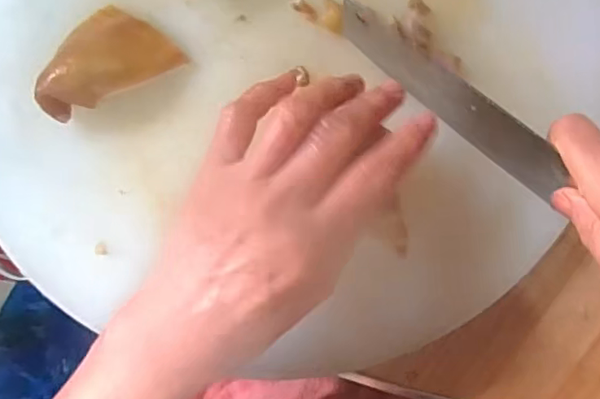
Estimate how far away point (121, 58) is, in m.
0.304
